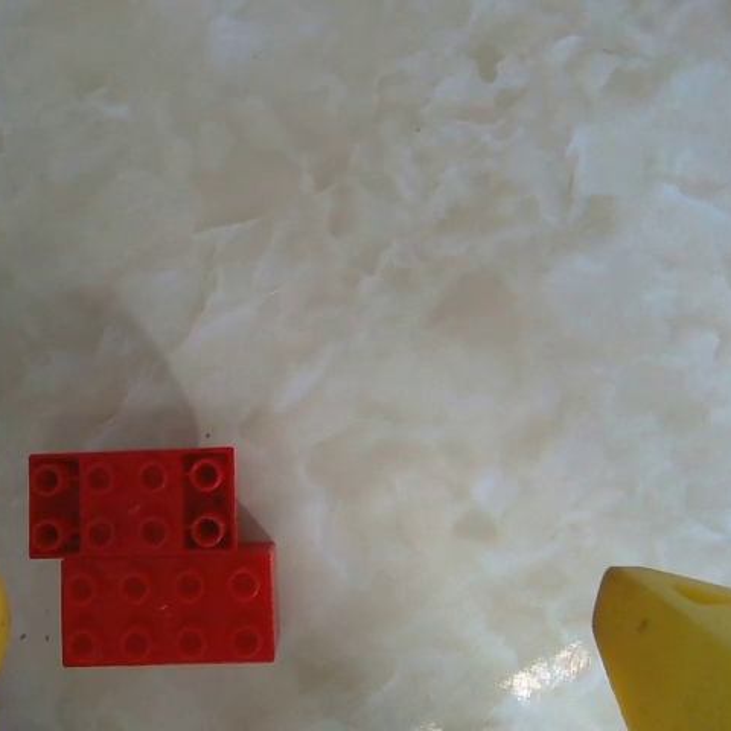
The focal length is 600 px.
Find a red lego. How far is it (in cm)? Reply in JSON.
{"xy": [198, 608], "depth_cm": 17.4}
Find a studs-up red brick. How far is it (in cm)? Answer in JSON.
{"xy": [162, 587], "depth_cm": 17.5}
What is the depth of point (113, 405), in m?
0.203
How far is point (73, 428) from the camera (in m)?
0.203
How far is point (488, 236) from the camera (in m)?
0.202
